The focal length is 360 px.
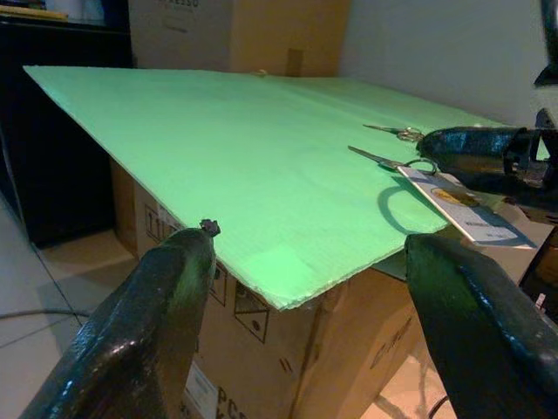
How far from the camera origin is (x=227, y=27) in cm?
58.0

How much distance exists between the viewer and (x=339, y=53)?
2.728 feet

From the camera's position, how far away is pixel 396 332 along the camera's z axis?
531 mm

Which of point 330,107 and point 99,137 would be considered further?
point 330,107

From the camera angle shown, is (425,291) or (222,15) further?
(222,15)

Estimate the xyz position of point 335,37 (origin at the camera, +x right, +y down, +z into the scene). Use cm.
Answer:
(12.3, -39.2, 80.2)

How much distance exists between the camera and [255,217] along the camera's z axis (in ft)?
0.624

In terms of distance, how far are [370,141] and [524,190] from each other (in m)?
0.157

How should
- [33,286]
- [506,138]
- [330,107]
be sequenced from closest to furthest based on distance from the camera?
[506,138] < [330,107] < [33,286]

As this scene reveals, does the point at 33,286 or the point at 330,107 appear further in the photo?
the point at 33,286

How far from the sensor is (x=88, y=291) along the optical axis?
0.836 meters

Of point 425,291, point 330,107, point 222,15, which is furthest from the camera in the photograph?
point 222,15

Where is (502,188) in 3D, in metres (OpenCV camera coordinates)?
(0.141, -0.014, 0.223)

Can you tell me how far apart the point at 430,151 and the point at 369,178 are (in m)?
0.050

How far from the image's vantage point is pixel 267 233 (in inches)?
7.00

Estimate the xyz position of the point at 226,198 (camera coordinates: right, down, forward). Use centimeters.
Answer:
(-3.2, -0.7, 20.5)

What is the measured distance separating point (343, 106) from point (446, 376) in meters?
0.451

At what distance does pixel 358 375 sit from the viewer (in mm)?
484

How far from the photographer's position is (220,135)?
30.2cm

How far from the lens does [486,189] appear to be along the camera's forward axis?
234 mm

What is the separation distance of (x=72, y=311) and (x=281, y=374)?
2.099 feet

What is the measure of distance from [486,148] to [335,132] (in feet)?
0.544

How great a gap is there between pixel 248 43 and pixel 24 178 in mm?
609
